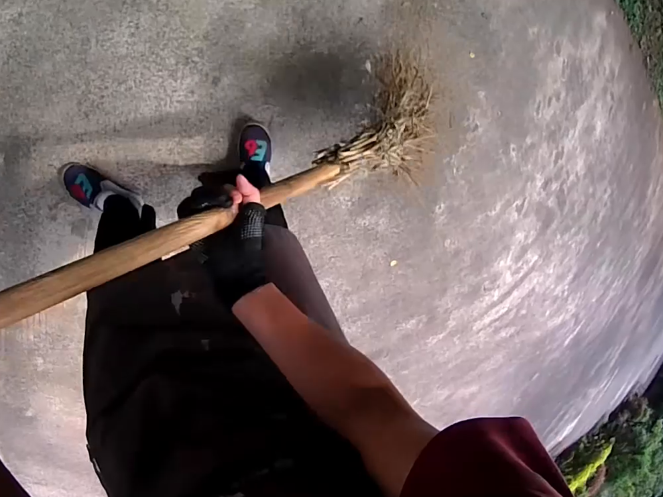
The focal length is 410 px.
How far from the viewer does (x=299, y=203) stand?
1.317 meters

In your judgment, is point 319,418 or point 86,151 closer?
point 319,418

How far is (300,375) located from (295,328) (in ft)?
0.169

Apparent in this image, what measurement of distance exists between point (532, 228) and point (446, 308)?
0.671 meters

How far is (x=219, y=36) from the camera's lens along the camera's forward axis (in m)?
0.953

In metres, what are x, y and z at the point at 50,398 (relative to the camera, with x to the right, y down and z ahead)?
(-1.010, 0.607, 1.194)

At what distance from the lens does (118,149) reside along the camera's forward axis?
95.5 centimetres

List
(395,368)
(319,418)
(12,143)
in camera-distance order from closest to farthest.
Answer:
(319,418) → (12,143) → (395,368)

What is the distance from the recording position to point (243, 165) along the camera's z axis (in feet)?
3.574

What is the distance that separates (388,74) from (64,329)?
1.260m

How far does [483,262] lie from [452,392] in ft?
3.237

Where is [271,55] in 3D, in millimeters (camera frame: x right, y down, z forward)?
(-152, -539, 1044)

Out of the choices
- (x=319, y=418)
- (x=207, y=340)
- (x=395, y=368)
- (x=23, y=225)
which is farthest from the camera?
(x=395, y=368)

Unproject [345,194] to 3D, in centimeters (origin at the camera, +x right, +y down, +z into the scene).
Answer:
(5.0, -18.2, 137.5)

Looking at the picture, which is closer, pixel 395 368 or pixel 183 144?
pixel 183 144

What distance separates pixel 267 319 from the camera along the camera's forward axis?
43.9 centimetres

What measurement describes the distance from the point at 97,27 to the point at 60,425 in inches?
57.61

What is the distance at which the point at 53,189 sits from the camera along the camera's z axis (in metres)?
0.917

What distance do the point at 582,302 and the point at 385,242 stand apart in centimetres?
260.5

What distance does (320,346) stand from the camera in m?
0.417

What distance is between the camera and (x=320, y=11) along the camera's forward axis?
41.12 inches

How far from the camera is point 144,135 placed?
973 mm
